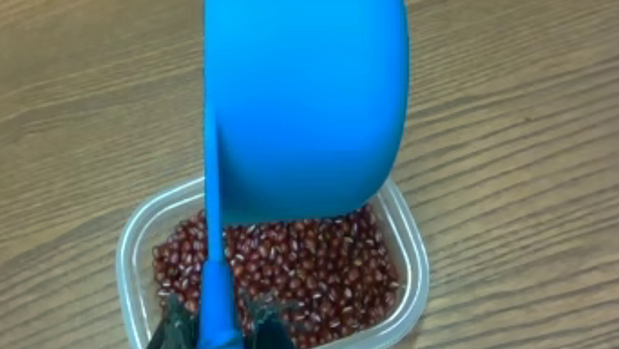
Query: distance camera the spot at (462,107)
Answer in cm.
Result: Depth: 42.6 cm.
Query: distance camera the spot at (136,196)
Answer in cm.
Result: Depth: 40.8 cm.
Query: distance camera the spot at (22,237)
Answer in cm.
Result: Depth: 39.9 cm.
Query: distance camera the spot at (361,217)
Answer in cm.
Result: Depth: 35.5 cm.
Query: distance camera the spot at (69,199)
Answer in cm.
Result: Depth: 40.8 cm.
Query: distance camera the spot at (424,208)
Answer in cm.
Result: Depth: 40.1 cm.
